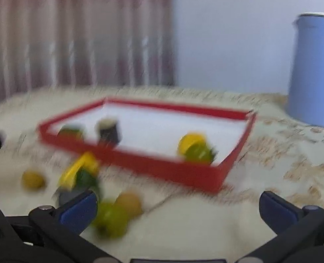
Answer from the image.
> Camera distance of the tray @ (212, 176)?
24.4 cm
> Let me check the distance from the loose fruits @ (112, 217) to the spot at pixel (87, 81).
108.1 cm
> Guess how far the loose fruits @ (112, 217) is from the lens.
19.3 cm
